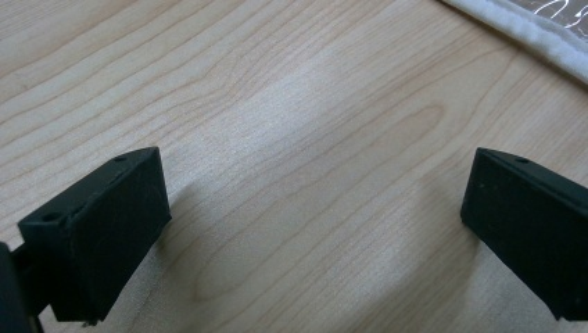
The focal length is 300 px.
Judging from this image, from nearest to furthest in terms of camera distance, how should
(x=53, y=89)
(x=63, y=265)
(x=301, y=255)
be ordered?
(x=63, y=265), (x=301, y=255), (x=53, y=89)

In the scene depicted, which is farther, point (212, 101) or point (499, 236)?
point (212, 101)

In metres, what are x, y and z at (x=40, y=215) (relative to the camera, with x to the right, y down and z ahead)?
(-0.045, 0.009, 0.053)

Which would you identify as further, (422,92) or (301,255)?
(422,92)

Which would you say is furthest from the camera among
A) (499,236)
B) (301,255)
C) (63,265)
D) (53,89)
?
(53,89)

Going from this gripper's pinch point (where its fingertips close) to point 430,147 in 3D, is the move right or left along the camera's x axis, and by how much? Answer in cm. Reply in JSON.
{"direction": "right", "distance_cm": 3.9}

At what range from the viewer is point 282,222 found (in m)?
0.098

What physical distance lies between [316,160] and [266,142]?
19 mm

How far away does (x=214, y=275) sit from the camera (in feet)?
0.304

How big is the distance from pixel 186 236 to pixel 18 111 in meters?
0.082

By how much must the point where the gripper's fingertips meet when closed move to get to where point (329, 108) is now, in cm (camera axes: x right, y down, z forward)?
(0.3, -2.4, 0.1)

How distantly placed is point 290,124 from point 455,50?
0.076 metres

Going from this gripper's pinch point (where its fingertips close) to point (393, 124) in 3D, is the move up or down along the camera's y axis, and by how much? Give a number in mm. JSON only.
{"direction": "up", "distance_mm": 18}

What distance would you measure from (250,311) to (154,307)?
0.029 m

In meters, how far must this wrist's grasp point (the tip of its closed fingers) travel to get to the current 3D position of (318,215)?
0.019

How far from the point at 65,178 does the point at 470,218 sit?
13.3 centimetres

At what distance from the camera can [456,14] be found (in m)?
0.129

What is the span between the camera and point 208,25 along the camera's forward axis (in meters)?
0.126

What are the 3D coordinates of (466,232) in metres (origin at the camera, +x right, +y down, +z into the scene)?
(0.056, 0.021, 0.097)

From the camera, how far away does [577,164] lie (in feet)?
0.346

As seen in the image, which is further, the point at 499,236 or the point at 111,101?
the point at 111,101

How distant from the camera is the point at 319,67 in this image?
119mm

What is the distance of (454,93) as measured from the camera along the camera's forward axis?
0.378 ft

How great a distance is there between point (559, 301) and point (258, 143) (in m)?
0.089

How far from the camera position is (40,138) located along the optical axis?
0.108m

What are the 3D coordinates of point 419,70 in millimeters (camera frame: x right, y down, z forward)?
(50, -38, 119)

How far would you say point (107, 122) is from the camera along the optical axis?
110 mm
